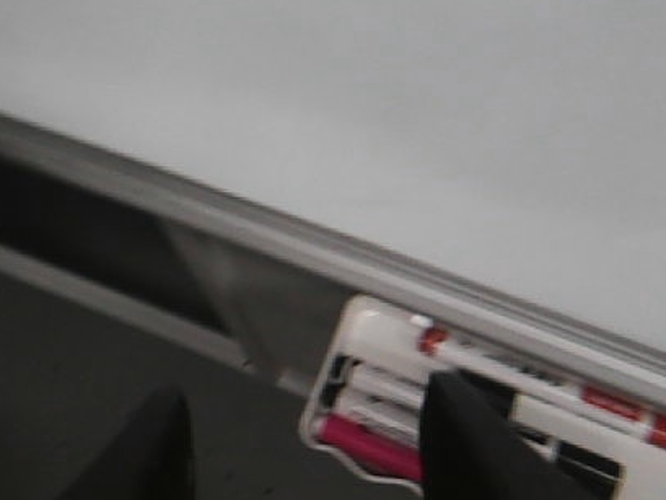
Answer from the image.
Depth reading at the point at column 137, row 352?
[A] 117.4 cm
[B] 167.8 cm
A
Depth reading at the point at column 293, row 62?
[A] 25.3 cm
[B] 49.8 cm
A
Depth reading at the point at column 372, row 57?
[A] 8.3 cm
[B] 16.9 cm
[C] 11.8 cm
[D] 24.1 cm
D
